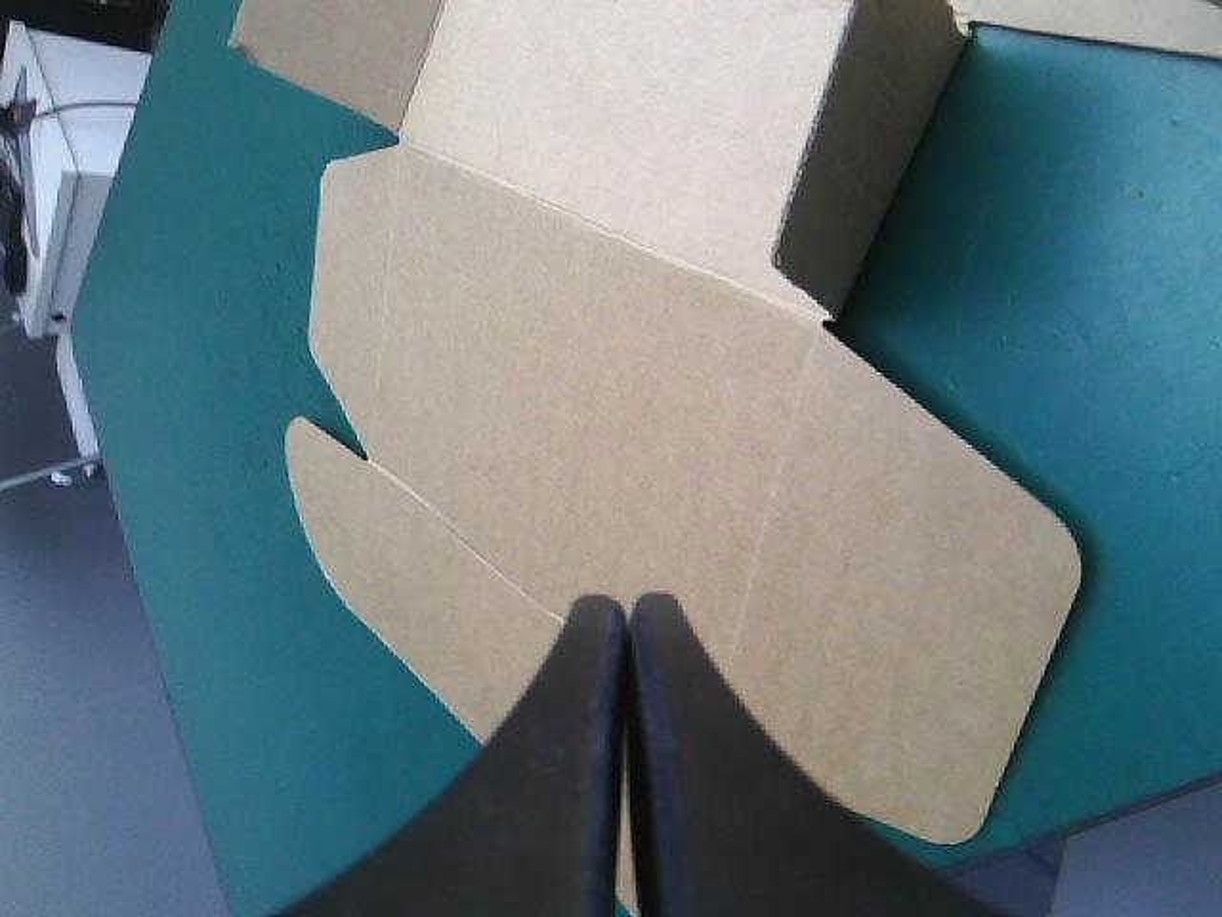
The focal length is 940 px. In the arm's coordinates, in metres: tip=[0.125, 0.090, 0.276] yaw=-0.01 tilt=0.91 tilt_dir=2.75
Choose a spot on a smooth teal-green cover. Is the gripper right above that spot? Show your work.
Smooth teal-green cover: pixel (1058, 333)
Where the gripper would land: (1178, 519)
Offset right in the picture ≈ -0.032 m
Offset up in the picture ≈ 0.048 m
Picture right, in the arm's axes = (cos(yaw), sin(yaw)) = (cos(-0.01), sin(-0.01)) = (1.000, -0.010)
Picture up, in the arm's axes = (-sin(yaw), cos(yaw)) = (0.010, 1.000)
Move = offset right × picture right + offset up × picture up = -0.032 × (1.000, -0.010) + 0.048 × (0.010, 1.000) = (-0.032, 0.048) m
Goal = tip + move = (0.125, 0.090) + (-0.032, 0.048) = (0.093, 0.138) m
Length of the move = √((-0.032)² + 0.048²) = 0.058 m
Lined up (within 0.02 m)? 0.058 ≥ 0.02, so no
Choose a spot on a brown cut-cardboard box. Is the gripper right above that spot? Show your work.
Brown cut-cardboard box: pixel (592, 392)
Where the gripper would land: (1178, 519)
Offset right in the picture ≈ -0.224 m
Offset up in the picture ≈ 0.022 m
Picture right, in the arm's axes = (cos(yaw), sin(yaw)) = (cos(-0.01), sin(-0.01)) = (1.000, -0.010)
Picture up, in the arm's axes = (-sin(yaw), cos(yaw)) = (0.010, 1.000)
Move = offset right × picture right + offset up × picture up = -0.224 × (1.000, -0.010) + 0.022 × (0.010, 1.000) = (-0.224, 0.024) m
Goal = tip + move = (0.125, 0.090) + (-0.224, 0.024) = (-0.099, 0.114) m
Length of the move = √((-0.224)² + 0.024²) = 0.225 m
Lined up (within 0.02 m)? 0.225 ≥ 0.02, so no
